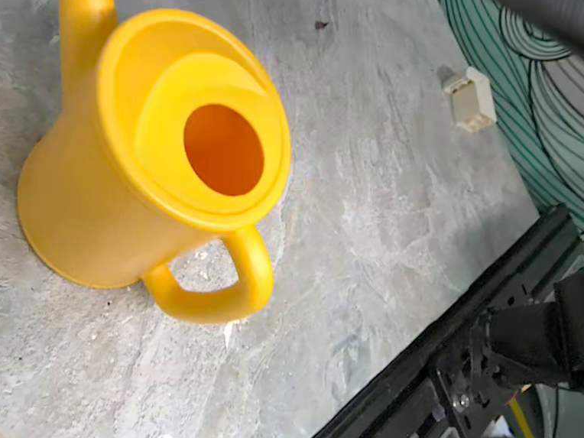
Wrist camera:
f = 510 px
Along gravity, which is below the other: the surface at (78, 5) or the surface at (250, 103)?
the surface at (78, 5)

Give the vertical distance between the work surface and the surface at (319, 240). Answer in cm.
0.0 centimetres

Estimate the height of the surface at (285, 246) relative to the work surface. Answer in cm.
0.0 centimetres

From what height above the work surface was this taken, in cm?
28.0 centimetres

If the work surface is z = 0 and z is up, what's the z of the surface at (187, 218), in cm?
11.9 centimetres

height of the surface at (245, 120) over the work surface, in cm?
12.3 centimetres

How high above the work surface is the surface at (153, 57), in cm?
12.4 centimetres

